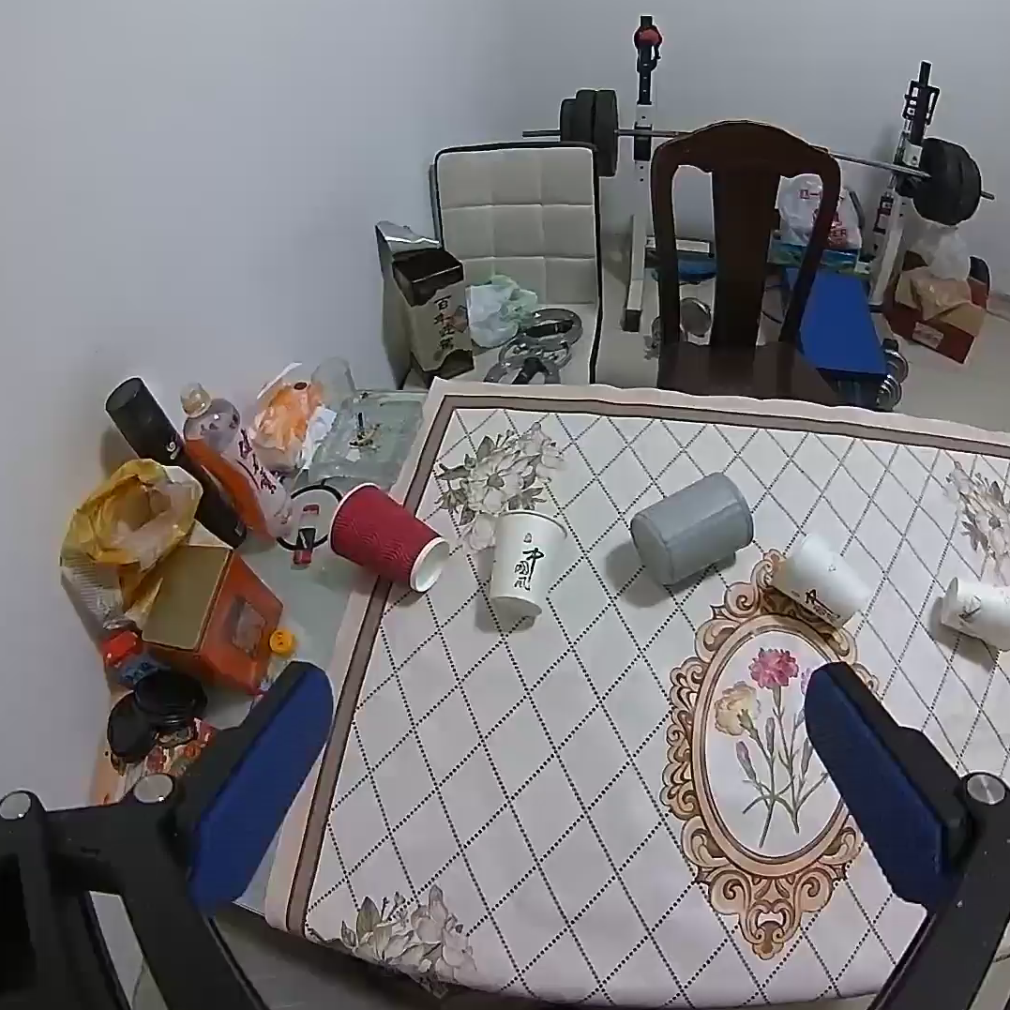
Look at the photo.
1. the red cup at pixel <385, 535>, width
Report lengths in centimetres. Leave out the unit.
7.5
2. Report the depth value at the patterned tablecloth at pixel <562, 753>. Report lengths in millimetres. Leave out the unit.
484
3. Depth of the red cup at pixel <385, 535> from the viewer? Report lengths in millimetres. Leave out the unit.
560
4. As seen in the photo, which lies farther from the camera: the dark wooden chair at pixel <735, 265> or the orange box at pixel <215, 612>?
dark wooden chair
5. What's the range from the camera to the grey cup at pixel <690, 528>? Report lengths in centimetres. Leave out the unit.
53.7
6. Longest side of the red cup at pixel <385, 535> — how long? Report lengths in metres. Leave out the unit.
0.128
